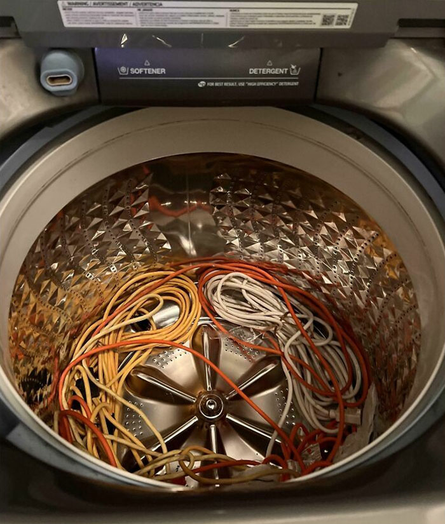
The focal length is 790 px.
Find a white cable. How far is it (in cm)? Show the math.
Location: (292, 342)
Edges: (227, 274), (354, 420)
Span in the image = √((354 - 227)² + (420 - 274)²) = 194 px
Real span ≈ 30.6 cm
Depth = focal length × real span / span in the image = 790 × 30.6 / 194 = 124.6 cm
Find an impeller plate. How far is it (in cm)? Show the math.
Location: (208, 397)
Edges: (123, 411), (286, 390)
Span in the image = √((286 - 123)² + (411 - 390)²) = 164 px
Real span ≈ 25.4 cm
Depth = focal length × real span / span in the image = 790 × 25.4 / 164 = 122.4 cm
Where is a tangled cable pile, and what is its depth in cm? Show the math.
Location: (237, 303)
Edges: (61, 375), (367, 364)
Span in the image = √((367 - 61)² + (375 - 364)²) = 306 px
Real span ≈ 46.9 cm
Depth = focal length × real span / span in the image = 790 × 46.9 / 306 = 121.1 cm
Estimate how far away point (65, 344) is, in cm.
118.8
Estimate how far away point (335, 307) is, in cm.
124.6
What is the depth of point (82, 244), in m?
1.152
